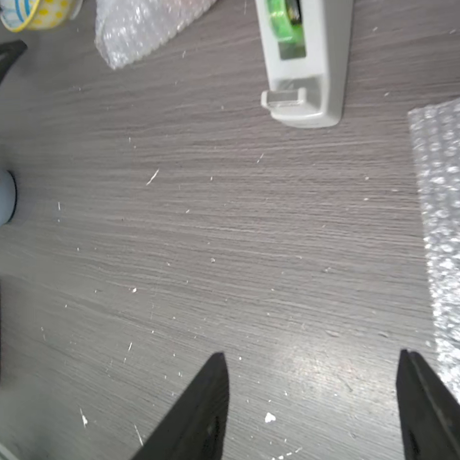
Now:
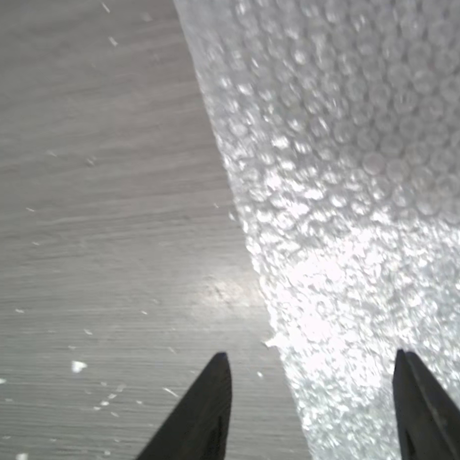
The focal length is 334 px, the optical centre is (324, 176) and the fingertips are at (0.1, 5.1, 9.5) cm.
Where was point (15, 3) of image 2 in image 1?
[305, 161]
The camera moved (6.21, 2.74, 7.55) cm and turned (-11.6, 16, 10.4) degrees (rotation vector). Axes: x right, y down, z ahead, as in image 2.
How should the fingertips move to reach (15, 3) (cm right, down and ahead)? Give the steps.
In image 1: (305, 161)
Lens distortion: small
Corrected for the turn = (305, 161) rotated by (11.6, -16, -10.4) degrees = (196, 102)
Parallax in x = 196 − 15 = 181 px
Pixels from centre = 196 − 324 = -128 px
Depth = (focal length × move right − pixels from centre × move ahead) / parallax = (334 × 6.21 − (-128) × 7.55) / 181 = (2074.14 − (-966.4)) / 181 = 3040.54 / 181 = 16.8 cm
Right of the camera ≈ -15.6 cm
Down from the camera ≈ -8.1 cm
Offset = (right, down, depth) − fingertips = (-15.6, -8.1, 16.8) − (0.1, 5.1, 9.5) = (-15.7, -13.2, 7.3) cm
If I closed now, would that point be between the fingertips? no
